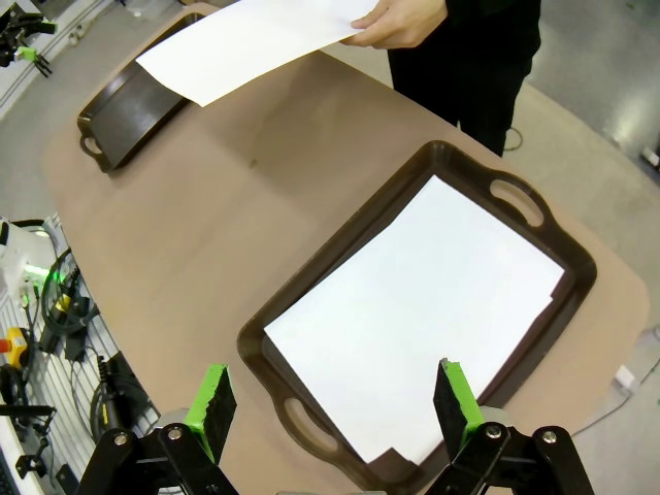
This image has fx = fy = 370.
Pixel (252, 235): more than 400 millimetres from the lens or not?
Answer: Yes.
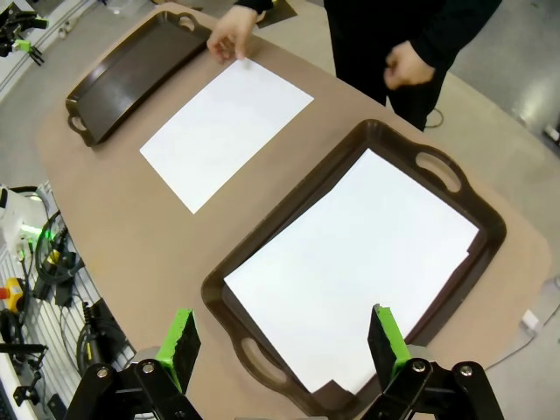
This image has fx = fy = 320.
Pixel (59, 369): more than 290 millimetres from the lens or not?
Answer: Yes.
